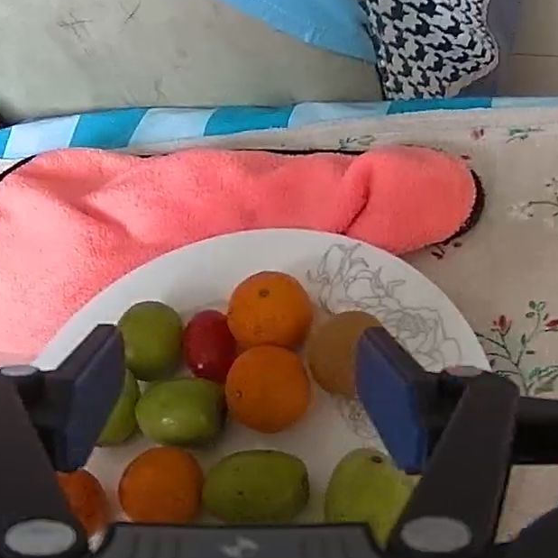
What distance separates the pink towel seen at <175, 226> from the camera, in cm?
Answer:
31.5 centimeters
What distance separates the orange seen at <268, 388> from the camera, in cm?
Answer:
22.5 centimeters
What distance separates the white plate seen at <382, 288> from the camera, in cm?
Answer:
25.1 centimeters
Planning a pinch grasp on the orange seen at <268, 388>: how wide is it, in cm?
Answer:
3.1 centimeters
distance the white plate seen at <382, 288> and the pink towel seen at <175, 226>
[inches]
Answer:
4.2 inches
